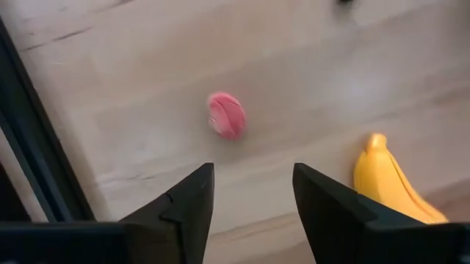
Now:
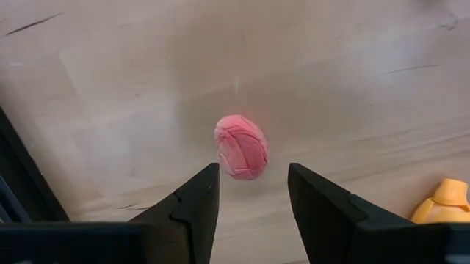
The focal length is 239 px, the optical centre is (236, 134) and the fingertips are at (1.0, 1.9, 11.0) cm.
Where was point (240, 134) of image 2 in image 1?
[226, 102]
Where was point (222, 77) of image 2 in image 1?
[210, 66]
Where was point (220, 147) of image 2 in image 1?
[211, 112]
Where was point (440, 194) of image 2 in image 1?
[369, 146]
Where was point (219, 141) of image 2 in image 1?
[210, 106]
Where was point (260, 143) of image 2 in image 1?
[240, 108]
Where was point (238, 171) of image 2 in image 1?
[224, 131]
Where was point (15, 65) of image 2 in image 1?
[55, 64]
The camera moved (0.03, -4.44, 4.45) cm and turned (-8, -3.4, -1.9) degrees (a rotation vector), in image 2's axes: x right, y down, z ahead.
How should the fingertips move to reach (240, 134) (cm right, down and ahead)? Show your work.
In image 1: (226, 102)
Lens distortion: small
Corrected for the turn = (226, 102) rotated by (8, 3.4, 1.9) degrees = (242, 67)
Shift in y = 67 − 134 = -67 px
Pixels from centre = 67 − 134 = -67 px
Depth = (focal length × move down − pixels from centre × move ahead) / shift = (239 × (-4.44) − (-67) × 4.45) / (-67) = (-1061.16 − (-298.15)) / (-67) = -763.01 / (-67) = 11.4 cm
Right of the camera = (x − centre x) × depth / focal length = (240 − 236) × 11.4 / 239 = 0.2 cm
Down from the camera = (y − centre y) × depth / focal length = (134 − 134) × 11.4 / 239 = 0.0 cm
Offset = (right, down, depth) − fingertips = (0.2, 0.0, 11.4) − (1.0, 1.9, 11.0) = (-0.8, -1.9, 0.4) cm
Between the fingers? maybe
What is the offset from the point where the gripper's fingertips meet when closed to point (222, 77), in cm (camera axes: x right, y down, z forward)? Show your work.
In image 1: (210, 66)
Lens distortion: small
Corrected for the turn = (210, 66) rotated by (8, 3.4, 1.9) degrees = (226, 28)
Shift in y = 28 − 77 = -49 px
Pixels from centre = 28 − 134 = -106 px
Depth = (focal length × move down − pixels from centre × move ahead) / shift = (239 × (-4.44) − (-106) × 4.45) / (-49) = (-1061.16 − (-471.7)) / (-49) = -589.46 / (-49) = 12.0 cm
Right of the camera = (x − centre x) × depth / focal length = (222 − 236) × 12.0 / 239 = -0.7 cm
Down from the camera = (y − centre y) × depth / focal length = (77 − 134) × 12.0 / 239 = -2.9 cm
Offset = (right, down, depth) − fingertips = (-0.7, -2.9, 12.0) − (1.0, 1.9, 11.0) = (-1.7, -4.8, 1.0) cm
Between the fingers? no
